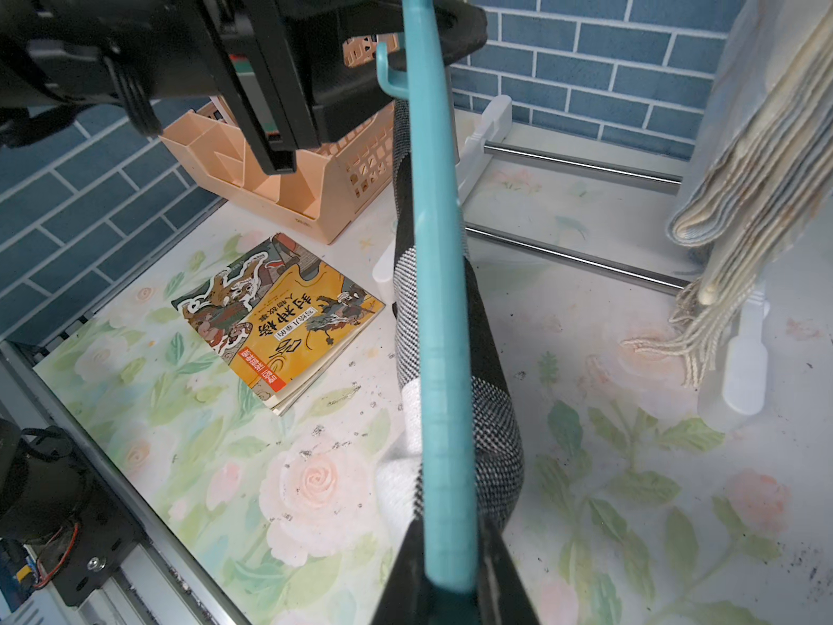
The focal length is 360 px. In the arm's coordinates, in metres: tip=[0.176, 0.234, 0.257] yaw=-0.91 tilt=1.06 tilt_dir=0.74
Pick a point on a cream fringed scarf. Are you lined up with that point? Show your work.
Cream fringed scarf: pixel (821, 69)
Going straight down, the gripper lands at: (445, 534)
Gap right in the picture: about 0.180 m
Gap up in the picture: about 0.182 m
Picture right, in the arm's axes = (cos(yaw), sin(yaw)) = (cos(-0.91), sin(-0.91)) = (0.614, -0.790)
Picture up, in the arm's axes = (-sin(yaw), cos(yaw)) = (0.790, 0.614)
Move = gap right * picture right + gap up * picture up = 0.180 * (0.614, -0.790) + 0.182 * (0.790, 0.614) = (0.254, -0.030) m
New position = tip + move = (0.176, 0.234) + (0.254, -0.030) = (0.430, 0.204) m
Distance to move = sqrt(0.254^2 + (-0.030)^2) = 0.256 m
Lined up (within 0.02 m)? 0.256 >= 0.02, so no
